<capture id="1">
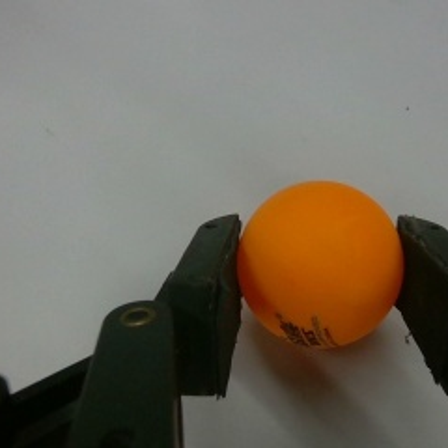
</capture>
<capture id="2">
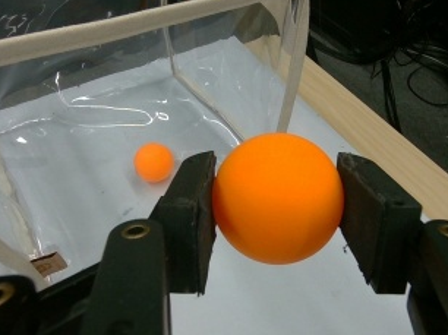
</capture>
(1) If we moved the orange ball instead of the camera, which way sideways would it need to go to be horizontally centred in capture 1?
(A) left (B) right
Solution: A
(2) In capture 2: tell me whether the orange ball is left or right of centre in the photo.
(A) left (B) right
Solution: A
